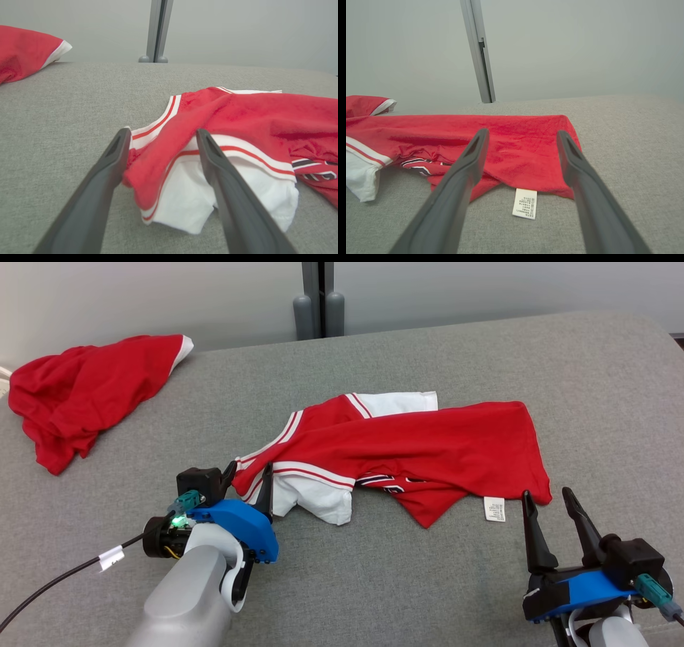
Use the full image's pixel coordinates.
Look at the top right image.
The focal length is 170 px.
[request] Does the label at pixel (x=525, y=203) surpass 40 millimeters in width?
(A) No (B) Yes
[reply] (A) No
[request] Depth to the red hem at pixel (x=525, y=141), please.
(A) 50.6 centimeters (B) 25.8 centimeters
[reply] (B) 25.8 centimeters
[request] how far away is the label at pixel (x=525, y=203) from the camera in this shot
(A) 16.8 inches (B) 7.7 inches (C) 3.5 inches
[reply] (B) 7.7 inches
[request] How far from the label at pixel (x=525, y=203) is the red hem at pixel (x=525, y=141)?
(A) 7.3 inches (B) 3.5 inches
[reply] (B) 3.5 inches
